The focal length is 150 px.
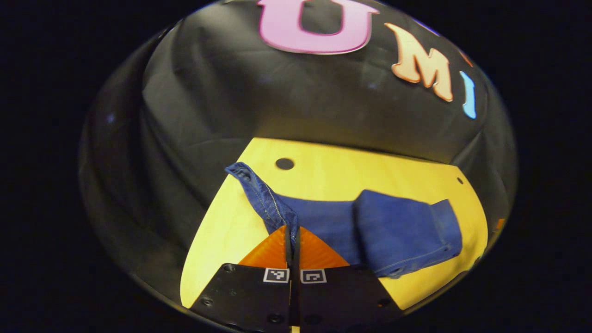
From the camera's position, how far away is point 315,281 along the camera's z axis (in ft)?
0.196

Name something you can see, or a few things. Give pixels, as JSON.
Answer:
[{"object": "jeans", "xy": [397, 231]}]

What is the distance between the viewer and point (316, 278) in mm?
62
